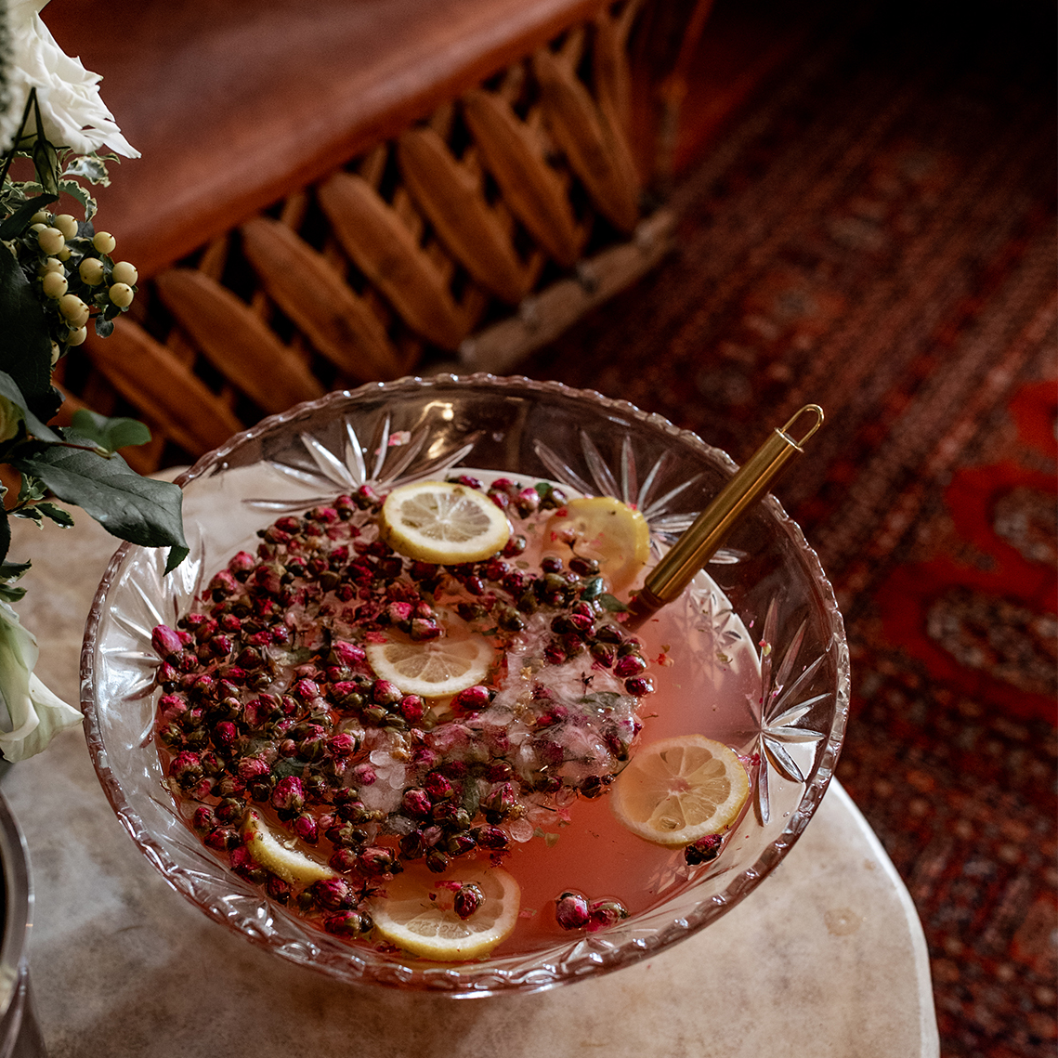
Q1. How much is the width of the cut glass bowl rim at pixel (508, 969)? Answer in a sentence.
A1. The real width of the cut glass bowl rim at pixel (508, 969) is roughly 29.1 centimeters.

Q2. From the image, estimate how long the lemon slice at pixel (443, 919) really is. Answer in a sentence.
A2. At its longest, the lemon slice at pixel (443, 919) measures roughly 5.8 centimeters.

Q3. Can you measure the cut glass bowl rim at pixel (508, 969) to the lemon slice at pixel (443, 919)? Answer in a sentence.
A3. The 3D distance between the cut glass bowl rim at pixel (508, 969) and the lemon slice at pixel (443, 919) comes to 3.8 centimeters.

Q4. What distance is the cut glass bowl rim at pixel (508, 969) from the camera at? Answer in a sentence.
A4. The depth of the cut glass bowl rim at pixel (508, 969) is 76.3 centimeters.

